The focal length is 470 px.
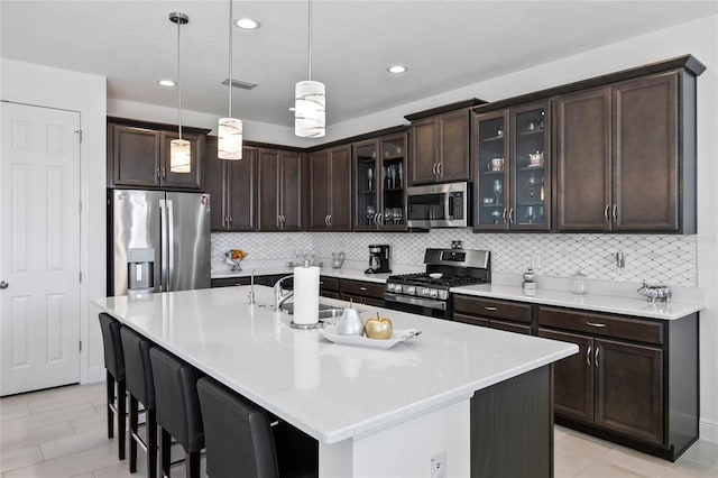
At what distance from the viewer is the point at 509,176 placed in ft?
12.9

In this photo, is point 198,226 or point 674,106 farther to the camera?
point 198,226

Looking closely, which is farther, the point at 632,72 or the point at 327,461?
the point at 632,72

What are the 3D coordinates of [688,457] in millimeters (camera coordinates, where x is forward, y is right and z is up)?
(2955, 2049, -1358)

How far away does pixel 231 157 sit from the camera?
2.70 meters

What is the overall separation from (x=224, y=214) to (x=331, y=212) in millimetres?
1261

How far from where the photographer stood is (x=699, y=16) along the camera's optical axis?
10.3ft

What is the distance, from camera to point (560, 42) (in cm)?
357

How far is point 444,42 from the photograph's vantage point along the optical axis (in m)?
3.57

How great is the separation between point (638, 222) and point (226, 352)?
9.04 ft

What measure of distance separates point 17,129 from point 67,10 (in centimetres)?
151

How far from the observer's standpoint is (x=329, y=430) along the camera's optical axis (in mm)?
1145

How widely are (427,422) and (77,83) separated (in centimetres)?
447

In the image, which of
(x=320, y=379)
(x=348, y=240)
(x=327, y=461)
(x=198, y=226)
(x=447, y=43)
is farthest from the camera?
(x=348, y=240)

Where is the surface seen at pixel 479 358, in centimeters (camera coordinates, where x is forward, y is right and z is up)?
(178, 45, -45)

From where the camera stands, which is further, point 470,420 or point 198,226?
point 198,226

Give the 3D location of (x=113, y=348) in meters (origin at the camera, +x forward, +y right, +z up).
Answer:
(2.76, -1.42, -0.63)

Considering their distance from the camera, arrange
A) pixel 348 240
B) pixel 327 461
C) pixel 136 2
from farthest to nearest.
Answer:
pixel 348 240 → pixel 136 2 → pixel 327 461

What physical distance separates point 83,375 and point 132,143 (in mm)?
2265

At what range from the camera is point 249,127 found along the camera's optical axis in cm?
611

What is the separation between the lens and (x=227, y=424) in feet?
4.92

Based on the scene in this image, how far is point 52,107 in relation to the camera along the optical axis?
421cm

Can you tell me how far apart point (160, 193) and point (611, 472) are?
172 inches
